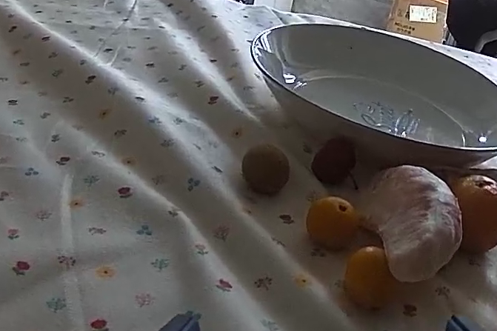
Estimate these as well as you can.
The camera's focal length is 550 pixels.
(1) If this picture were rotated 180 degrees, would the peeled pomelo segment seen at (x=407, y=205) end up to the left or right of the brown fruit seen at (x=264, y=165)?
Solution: left
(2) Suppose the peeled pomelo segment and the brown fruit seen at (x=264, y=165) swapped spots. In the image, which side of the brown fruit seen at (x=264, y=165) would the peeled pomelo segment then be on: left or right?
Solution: left
